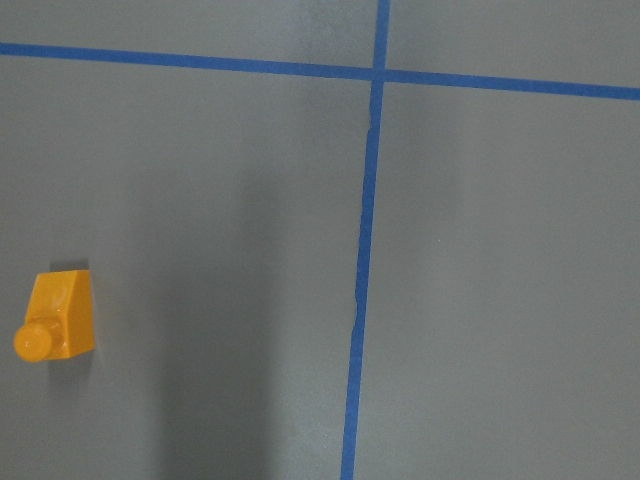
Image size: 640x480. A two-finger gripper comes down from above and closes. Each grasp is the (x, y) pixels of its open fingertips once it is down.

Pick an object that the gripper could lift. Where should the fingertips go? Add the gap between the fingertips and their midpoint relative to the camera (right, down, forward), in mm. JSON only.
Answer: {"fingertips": [[20, 317], [91, 310]], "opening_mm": 53, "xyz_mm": [-198, 56, 344]}

